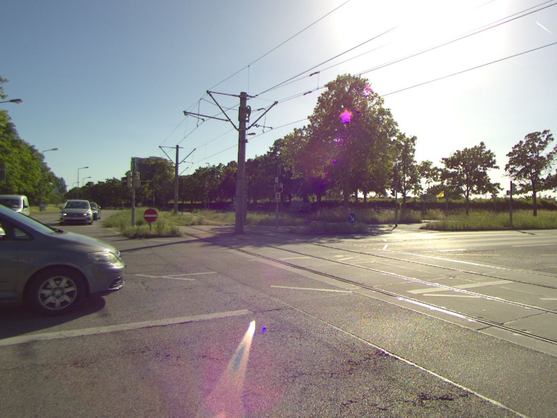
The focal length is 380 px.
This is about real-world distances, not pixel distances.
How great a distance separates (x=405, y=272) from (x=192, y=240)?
829cm

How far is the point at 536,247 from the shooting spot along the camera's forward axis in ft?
45.6

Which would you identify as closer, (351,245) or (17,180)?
(351,245)

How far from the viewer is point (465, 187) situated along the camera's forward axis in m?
46.7

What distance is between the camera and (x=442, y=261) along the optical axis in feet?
33.5

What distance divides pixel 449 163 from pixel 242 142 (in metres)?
34.8

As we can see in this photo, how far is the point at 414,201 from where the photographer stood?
5304 centimetres

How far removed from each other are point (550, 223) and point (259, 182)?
4564 centimetres

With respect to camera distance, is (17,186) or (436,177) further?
(17,186)

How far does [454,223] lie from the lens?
80.9ft

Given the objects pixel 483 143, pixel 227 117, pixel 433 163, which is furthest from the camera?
pixel 433 163

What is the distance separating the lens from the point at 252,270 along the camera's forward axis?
8.44 meters

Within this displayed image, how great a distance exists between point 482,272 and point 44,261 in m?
8.44

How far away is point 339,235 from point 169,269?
10.5 meters

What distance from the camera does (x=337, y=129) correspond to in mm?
34012

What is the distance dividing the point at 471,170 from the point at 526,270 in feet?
138

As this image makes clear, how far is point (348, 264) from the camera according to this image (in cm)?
952

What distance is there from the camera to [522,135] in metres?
46.7

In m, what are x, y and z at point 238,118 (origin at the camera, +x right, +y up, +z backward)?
(-1.97, 4.31, -19.05)

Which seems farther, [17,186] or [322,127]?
[17,186]

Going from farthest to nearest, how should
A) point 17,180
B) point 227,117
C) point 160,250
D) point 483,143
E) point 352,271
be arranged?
point 17,180 > point 483,143 > point 227,117 > point 160,250 > point 352,271

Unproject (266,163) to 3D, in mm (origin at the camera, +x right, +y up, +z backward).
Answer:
(-1849, 6971, -61516)

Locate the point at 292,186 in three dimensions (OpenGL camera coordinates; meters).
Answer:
(2.19, 3.32, -59.28)
